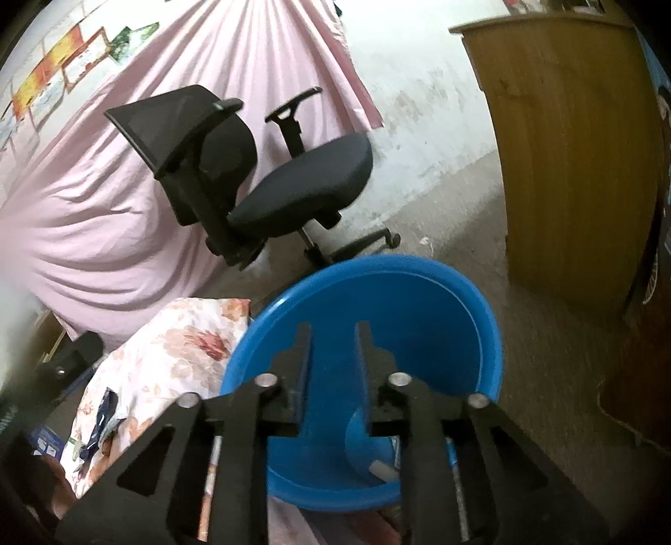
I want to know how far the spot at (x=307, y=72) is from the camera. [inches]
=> 32
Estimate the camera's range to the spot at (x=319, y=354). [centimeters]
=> 34
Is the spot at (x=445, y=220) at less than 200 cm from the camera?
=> Yes.
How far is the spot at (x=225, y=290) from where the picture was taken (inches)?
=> 44
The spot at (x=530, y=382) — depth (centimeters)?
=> 44
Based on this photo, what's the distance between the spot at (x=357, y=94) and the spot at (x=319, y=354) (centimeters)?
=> 94
